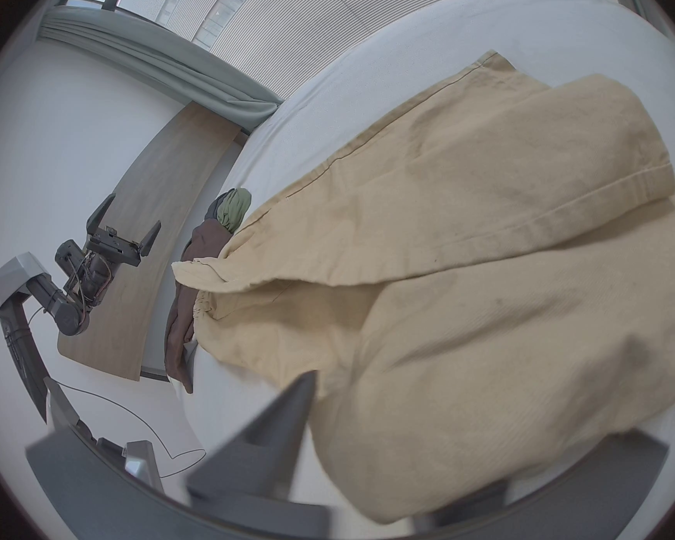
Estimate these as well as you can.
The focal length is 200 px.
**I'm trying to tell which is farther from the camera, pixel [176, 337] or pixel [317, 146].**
Pixel [176, 337]

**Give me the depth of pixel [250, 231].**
0.291 metres

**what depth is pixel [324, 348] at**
0.146 metres

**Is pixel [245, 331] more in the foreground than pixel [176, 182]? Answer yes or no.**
Yes

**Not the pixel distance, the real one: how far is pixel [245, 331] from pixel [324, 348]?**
0.108 metres

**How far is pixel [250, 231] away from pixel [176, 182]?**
0.919 metres

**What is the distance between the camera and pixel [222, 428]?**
0.192 metres

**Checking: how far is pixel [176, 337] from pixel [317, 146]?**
0.457 metres

